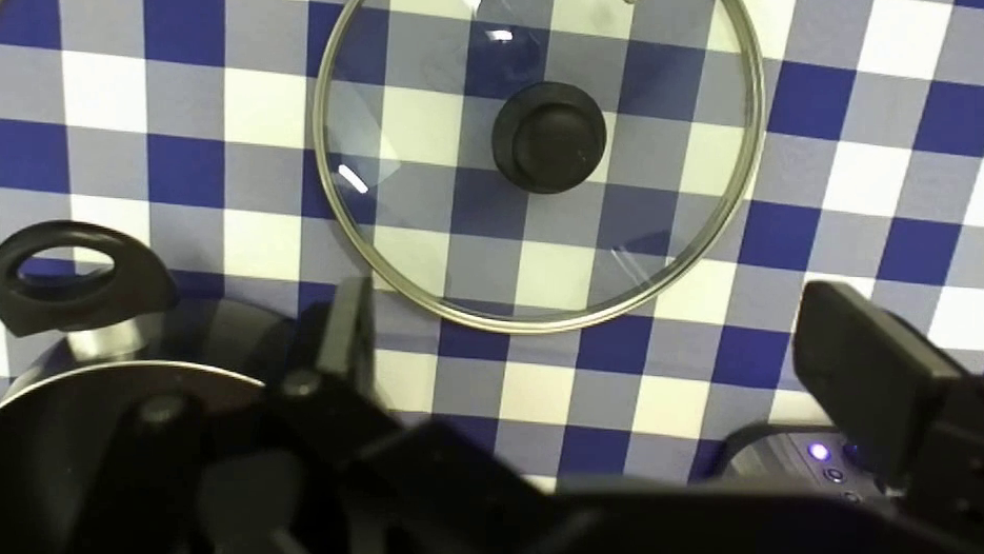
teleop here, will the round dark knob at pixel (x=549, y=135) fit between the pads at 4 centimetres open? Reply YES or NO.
NO
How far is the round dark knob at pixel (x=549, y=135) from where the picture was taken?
386 millimetres
